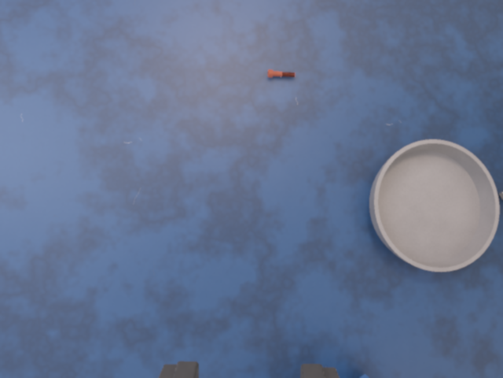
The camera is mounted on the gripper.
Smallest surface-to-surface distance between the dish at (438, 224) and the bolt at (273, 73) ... 3 inches
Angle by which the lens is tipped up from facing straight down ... 9°
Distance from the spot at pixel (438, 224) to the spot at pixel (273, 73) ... 5 inches
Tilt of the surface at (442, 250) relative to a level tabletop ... 0°
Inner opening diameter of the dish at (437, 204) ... 3 inches
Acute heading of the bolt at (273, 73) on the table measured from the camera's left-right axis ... 1°
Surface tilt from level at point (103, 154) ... 0°
